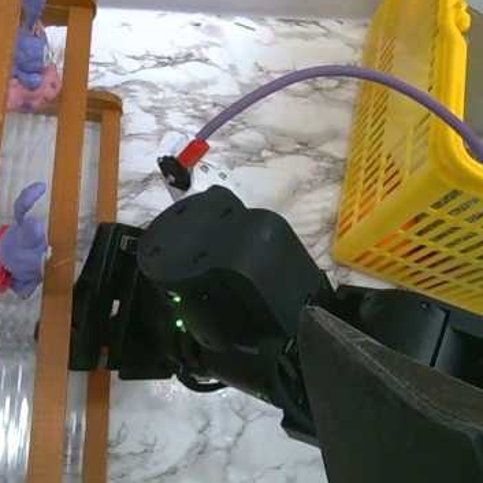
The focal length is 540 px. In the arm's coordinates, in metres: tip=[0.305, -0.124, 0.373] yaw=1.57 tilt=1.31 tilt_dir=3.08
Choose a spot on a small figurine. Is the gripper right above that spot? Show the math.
Small figurine: pixel (36, 81)
Where the gripper would land: (70, 438)
Offset right in the picture ≈ -0.051 m
Offset up in the picture ≈ 0.217 m
Picture right, in the arm's axes = (cos(yaw), sin(yaw)) = (cos(1.57), sin(1.57)) = (0.001, 1.000)
Picture up, in the arm's axes = (-sin(yaw), cos(yaw)) = (-1.000, 0.001)
Move = offset right × picture right + offset up × picture up = -0.051 × (0.001, 1.000) + 0.217 × (-1.000, 0.001) = (-0.217, -0.051) m
New position = tip + move = (0.305, -0.124) + (-0.217, -0.051) = (0.088, -0.175) m
Distance to move = √((-0.217)² + (-0.051)²) = 0.223 m
Lined up (within 0.02 m)? 0.223 ≥ 0.02, so no
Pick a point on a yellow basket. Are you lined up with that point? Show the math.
Yellow basket: pixel (422, 225)
Where the gripper would land: (70, 438)
Offset right in the picture ≈ 0.280 m
Offset up in the picture ≈ 0.168 m
Picture right, in the arm's axes = (cos(yaw), sin(yaw)) = (cos(1.57), sin(1.57)) = (0.001, 1.000)
Picture up, in the arm's axes = (-sin(yaw), cos(yaw)) = (-1.000, 0.001)
Move = offset right × picture right + offset up × picture up = 0.280 × (0.001, 1.000) + 0.168 × (-1.000, 0.001) = (-0.168, 0.280) m
New position = tip + move = (0.305, -0.124) + (-0.168, 0.280) = (0.137, 0.156) m
Distance to move = √((-0.168)² + 0.280²) = 0.327 m
Lined up (within 0.02 m)? 0.327 ≥ 0.02, so no
